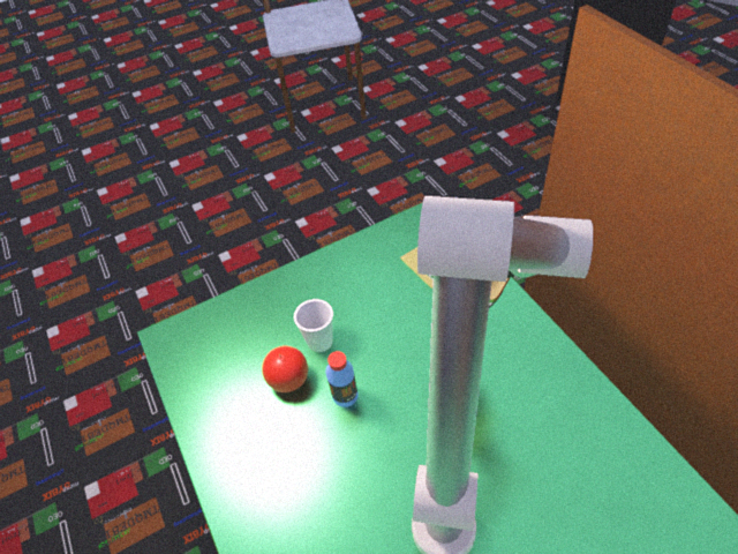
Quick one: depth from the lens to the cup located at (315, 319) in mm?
1151 mm.
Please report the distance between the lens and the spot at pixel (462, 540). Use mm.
881 mm.
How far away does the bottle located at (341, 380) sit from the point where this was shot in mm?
1004 mm.
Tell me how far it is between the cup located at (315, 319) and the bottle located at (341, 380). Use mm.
183 mm.
